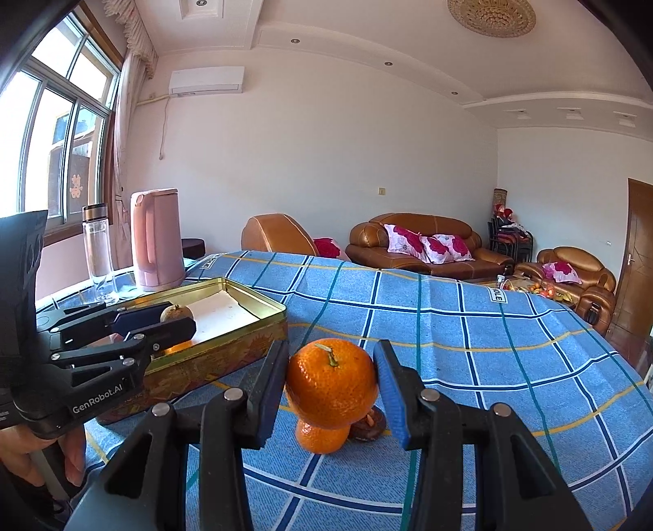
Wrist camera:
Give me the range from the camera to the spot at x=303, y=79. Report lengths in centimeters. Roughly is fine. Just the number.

211

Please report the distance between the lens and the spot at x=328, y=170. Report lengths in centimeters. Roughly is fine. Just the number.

257

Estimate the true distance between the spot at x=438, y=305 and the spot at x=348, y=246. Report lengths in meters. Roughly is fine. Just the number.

2.44

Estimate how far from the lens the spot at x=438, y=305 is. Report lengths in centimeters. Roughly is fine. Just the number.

39

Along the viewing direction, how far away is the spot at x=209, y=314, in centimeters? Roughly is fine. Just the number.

38

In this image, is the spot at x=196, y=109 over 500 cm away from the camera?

nope

